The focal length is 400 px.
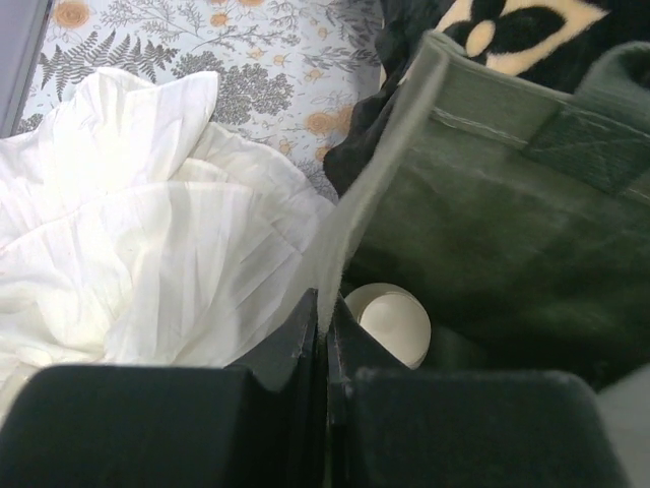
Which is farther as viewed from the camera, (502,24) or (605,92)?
(502,24)

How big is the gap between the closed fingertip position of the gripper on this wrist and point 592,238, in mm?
132

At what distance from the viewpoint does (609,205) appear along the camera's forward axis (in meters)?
0.158

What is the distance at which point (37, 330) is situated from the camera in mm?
326

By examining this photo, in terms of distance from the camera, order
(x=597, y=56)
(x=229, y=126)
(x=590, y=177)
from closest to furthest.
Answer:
(x=590, y=177)
(x=597, y=56)
(x=229, y=126)

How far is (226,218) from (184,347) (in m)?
0.118

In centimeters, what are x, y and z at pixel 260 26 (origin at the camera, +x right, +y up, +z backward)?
(-8.1, 27.6, -48.2)

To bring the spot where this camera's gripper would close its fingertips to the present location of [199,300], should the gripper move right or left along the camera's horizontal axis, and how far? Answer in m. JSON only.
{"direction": "left", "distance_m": 0.104}

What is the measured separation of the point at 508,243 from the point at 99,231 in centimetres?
32.5

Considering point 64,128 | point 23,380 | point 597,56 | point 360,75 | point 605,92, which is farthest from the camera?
point 360,75

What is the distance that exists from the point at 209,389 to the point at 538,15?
332 mm

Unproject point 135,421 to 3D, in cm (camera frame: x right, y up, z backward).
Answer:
(-1.5, -1.4, -3.1)

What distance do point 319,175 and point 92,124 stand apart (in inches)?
8.96

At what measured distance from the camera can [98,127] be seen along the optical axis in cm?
37.4

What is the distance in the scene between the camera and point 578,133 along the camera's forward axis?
0.430 ft

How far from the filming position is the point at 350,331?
0.102 meters

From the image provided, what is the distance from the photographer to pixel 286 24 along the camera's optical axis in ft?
1.595

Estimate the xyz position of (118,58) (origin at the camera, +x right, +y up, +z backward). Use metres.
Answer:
(-0.244, 0.226, -0.457)

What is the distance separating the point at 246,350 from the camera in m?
0.347

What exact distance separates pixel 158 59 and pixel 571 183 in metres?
0.468

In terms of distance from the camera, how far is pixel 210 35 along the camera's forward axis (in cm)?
47.4

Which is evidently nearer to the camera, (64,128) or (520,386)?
(520,386)

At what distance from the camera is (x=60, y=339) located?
0.329m

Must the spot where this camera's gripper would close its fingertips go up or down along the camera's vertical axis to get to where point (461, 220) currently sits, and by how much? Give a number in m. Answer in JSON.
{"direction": "up", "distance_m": 0.034}

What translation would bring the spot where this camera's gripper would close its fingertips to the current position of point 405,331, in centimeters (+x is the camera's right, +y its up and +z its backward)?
(5.2, -3.0, -9.0)

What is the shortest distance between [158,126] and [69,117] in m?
0.092

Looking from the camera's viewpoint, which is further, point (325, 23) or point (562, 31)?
point (325, 23)
